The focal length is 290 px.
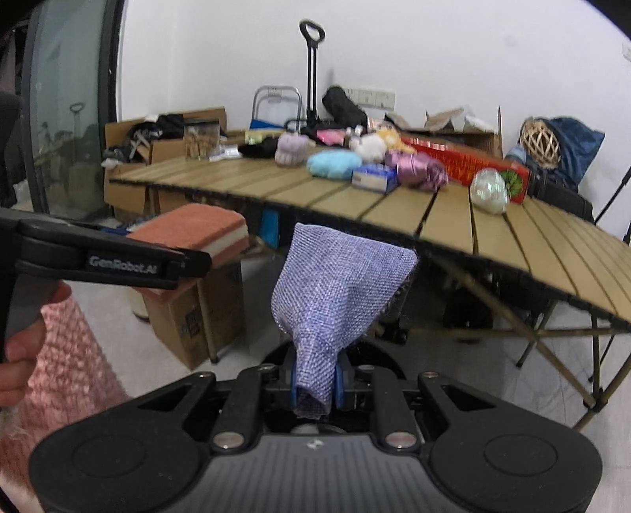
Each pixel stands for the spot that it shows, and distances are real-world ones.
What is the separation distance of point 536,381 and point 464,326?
322 millimetres

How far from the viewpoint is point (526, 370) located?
74.4cm

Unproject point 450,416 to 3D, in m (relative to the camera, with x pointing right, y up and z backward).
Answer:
(0.033, -0.032, -0.062)

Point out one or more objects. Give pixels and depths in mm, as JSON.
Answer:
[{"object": "purple pouch", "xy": [335, 288], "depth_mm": 134}]

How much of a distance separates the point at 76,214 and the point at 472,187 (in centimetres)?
218.9

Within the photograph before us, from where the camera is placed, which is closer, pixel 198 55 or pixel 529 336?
pixel 529 336

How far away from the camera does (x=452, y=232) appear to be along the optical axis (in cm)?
28.2

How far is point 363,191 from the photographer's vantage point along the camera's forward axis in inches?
15.19

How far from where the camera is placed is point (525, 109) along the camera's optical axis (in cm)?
84.8

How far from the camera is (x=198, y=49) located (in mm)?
1315

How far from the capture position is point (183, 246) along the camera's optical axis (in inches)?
7.22

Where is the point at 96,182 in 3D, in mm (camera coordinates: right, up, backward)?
(-1502, 694, -1491)

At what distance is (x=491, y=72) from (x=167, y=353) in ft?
5.306

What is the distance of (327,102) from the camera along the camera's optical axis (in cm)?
116.5

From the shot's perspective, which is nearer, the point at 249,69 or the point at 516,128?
the point at 516,128

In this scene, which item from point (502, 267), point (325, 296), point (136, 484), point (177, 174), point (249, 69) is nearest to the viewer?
point (136, 484)

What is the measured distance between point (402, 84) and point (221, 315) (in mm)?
1212

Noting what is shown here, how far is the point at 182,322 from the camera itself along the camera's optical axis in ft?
2.063
